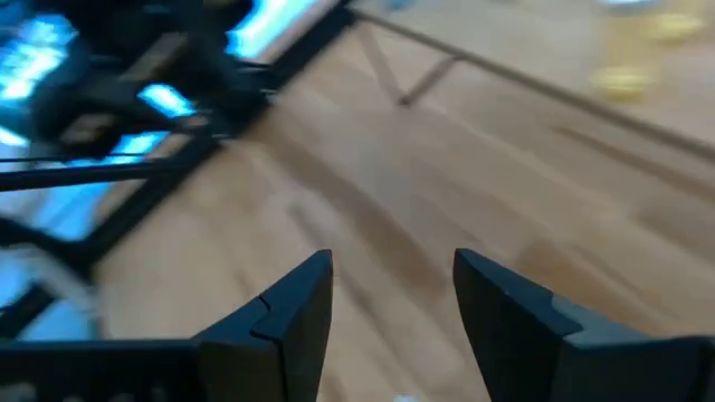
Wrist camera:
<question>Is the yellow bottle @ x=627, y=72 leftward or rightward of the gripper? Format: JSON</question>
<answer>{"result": "right"}</answer>
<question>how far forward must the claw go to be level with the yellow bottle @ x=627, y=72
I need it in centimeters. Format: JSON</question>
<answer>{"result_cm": 11.3}</answer>
